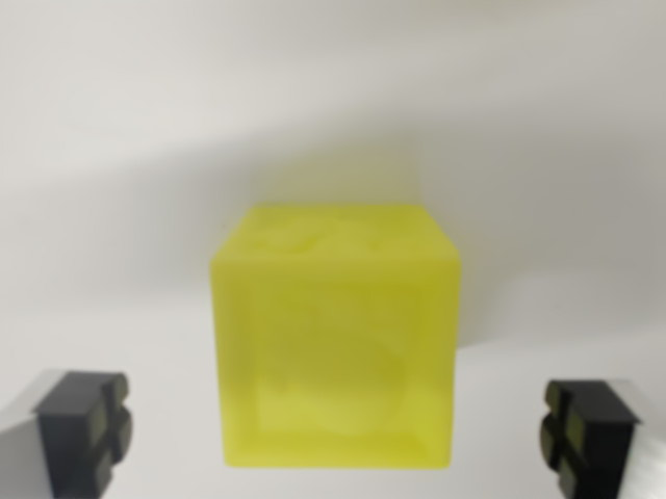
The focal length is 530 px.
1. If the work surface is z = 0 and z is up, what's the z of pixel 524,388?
0.0 centimetres.
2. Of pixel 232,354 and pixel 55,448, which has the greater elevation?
Pixel 55,448.
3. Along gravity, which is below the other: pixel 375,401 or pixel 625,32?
Pixel 625,32.
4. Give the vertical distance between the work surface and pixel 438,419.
4.9 centimetres.
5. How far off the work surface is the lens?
15.9 centimetres.
